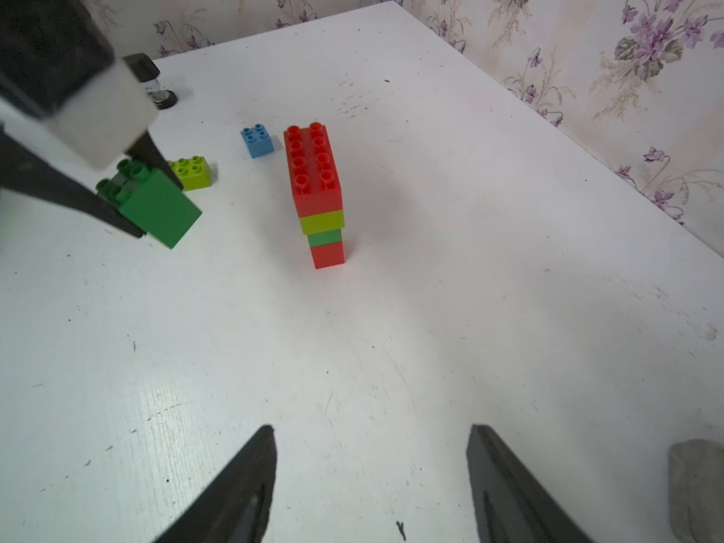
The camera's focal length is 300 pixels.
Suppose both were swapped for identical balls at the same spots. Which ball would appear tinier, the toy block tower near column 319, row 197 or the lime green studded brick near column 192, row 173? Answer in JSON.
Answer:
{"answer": "the lime green studded brick"}
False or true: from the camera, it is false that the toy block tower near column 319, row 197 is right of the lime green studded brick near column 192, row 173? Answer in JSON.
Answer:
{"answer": "false"}
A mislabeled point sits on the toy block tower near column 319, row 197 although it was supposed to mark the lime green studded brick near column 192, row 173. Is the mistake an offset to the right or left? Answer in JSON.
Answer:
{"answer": "right"}
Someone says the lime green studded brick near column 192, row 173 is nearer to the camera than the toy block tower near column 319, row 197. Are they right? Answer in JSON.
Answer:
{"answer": "no"}
